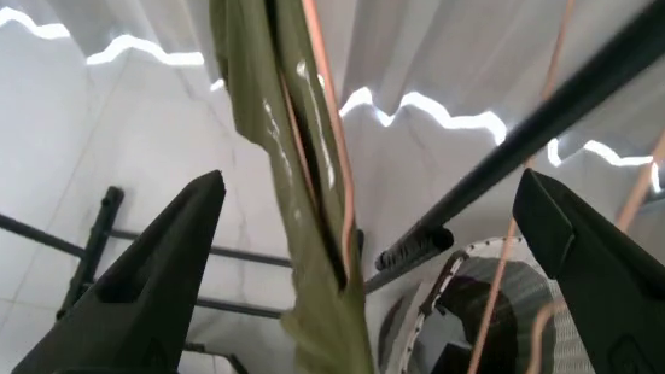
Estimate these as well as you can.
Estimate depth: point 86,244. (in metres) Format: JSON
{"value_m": 1.054}
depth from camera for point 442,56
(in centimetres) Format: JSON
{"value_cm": 105.2}
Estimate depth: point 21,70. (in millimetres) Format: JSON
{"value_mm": 1243}
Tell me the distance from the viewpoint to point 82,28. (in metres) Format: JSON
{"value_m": 1.197}
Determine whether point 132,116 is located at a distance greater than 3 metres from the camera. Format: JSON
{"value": false}
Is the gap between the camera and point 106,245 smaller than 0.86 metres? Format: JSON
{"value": false}
